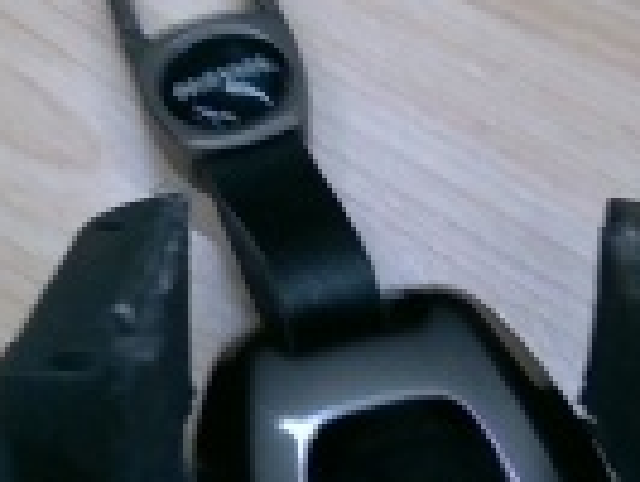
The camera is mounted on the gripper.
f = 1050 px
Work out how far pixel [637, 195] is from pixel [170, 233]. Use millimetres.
63 mm
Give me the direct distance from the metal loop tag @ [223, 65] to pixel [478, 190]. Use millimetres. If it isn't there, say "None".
35 mm
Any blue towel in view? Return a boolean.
False
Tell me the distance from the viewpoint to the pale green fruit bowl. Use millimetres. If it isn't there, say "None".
None
